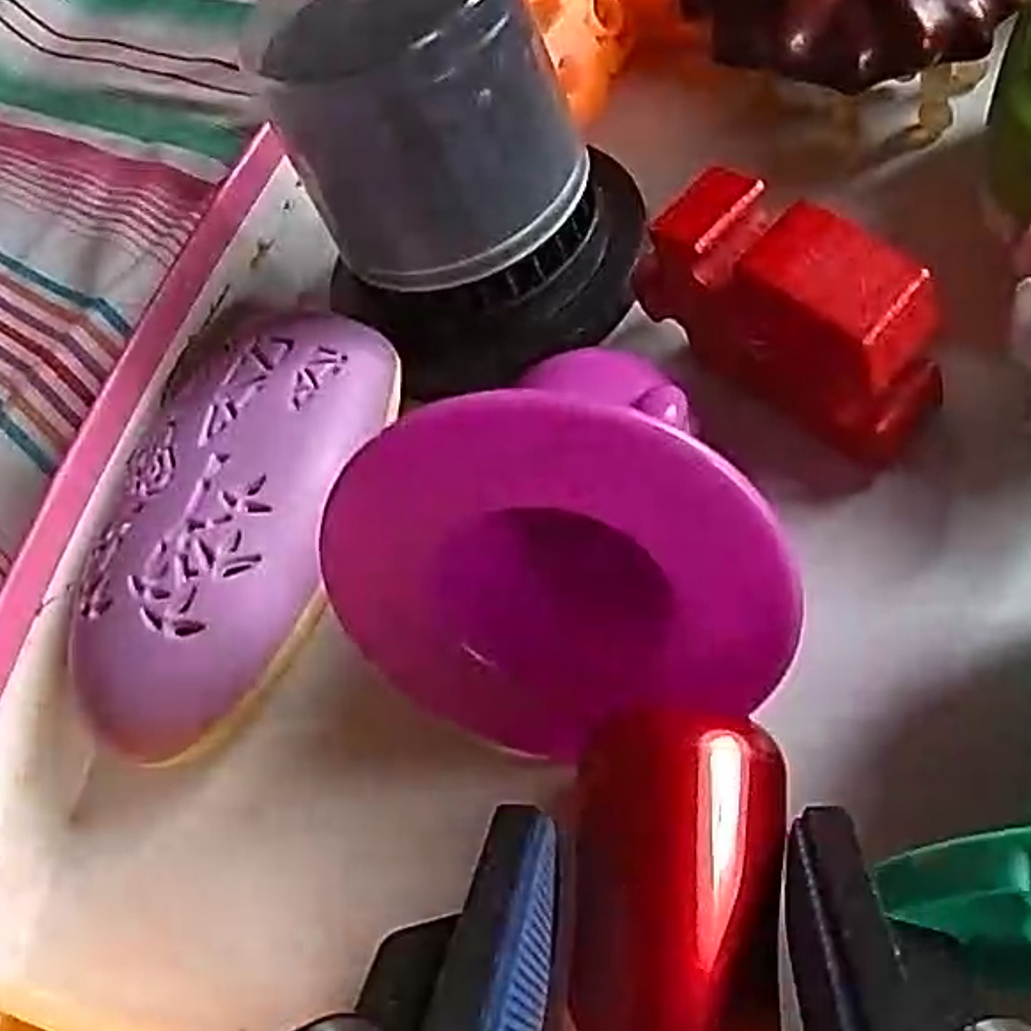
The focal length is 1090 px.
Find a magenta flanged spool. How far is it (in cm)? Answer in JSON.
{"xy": [562, 587], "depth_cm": 13.0}
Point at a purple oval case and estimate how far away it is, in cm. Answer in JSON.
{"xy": [234, 534], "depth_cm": 13.9}
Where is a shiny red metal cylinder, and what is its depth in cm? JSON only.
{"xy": [677, 907], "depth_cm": 10.8}
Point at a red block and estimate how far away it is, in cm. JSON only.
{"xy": [810, 312], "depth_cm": 13.5}
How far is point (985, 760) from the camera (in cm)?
13.5
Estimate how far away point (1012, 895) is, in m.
0.10
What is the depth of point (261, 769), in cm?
15.2
